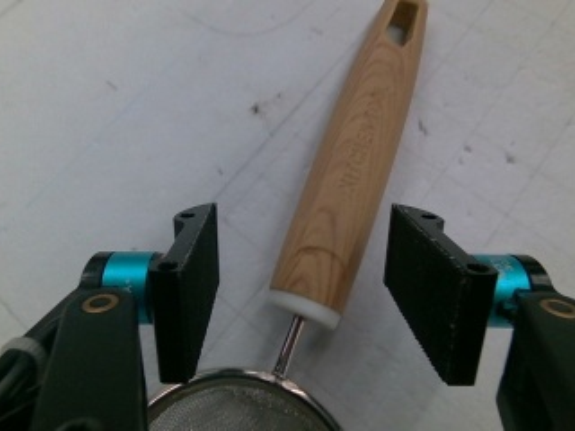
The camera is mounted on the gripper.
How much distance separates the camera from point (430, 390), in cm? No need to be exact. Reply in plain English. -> Around 11 centimetres.
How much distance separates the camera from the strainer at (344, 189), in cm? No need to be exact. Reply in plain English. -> Around 11 centimetres.
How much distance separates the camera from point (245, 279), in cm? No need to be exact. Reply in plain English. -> Around 12 centimetres.
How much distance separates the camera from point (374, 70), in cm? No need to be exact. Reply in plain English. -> Around 13 centimetres.
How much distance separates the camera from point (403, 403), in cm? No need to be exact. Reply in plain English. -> Around 11 centimetres.
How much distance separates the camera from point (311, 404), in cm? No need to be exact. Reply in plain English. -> Around 9 centimetres.
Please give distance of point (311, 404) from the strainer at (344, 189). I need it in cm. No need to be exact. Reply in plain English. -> I get 6 centimetres.
